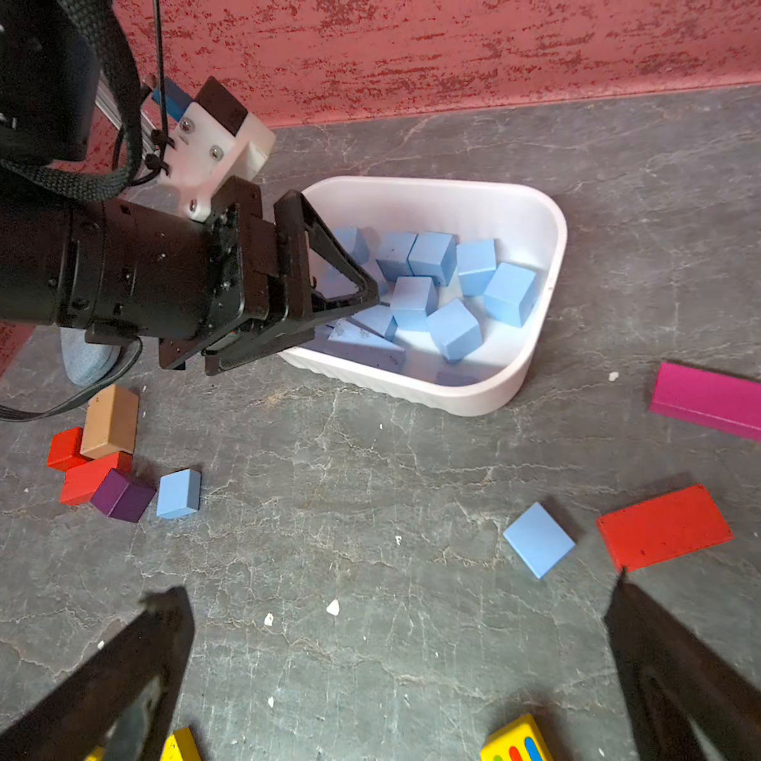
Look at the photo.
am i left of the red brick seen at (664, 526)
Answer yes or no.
yes
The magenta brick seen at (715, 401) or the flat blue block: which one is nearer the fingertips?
the flat blue block
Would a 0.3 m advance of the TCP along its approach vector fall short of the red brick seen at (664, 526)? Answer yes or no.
no
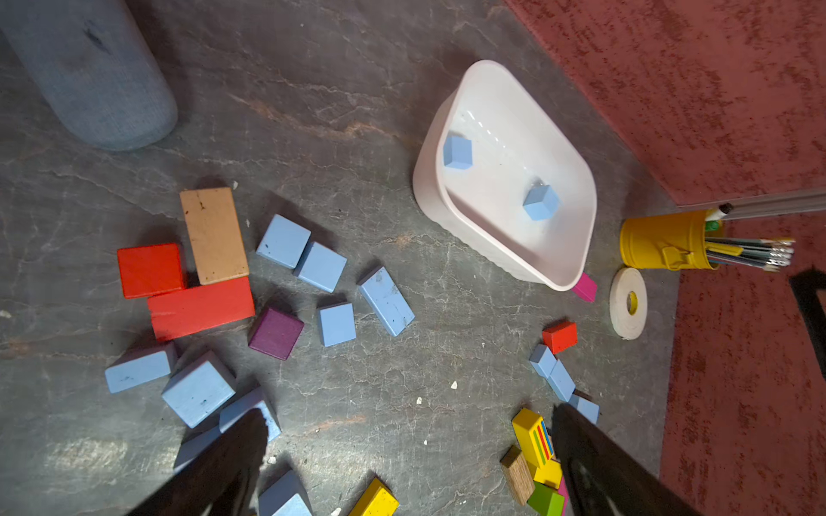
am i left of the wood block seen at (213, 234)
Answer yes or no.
no
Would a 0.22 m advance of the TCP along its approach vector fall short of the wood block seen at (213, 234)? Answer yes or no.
no
